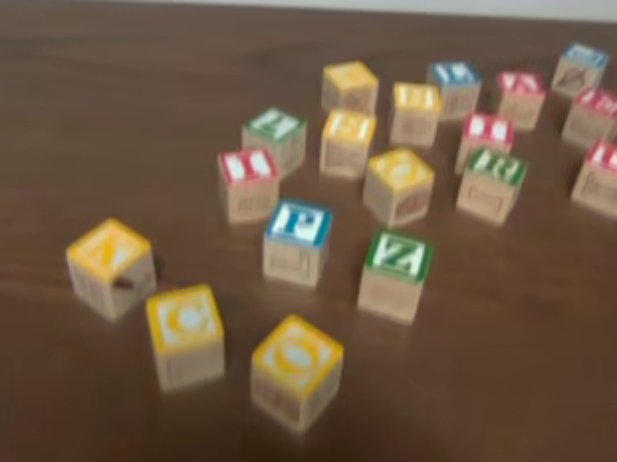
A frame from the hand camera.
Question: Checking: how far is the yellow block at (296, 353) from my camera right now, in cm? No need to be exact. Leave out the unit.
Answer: 27

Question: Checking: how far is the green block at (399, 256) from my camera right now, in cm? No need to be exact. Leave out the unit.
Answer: 32

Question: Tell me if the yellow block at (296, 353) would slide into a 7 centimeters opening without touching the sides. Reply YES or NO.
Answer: YES

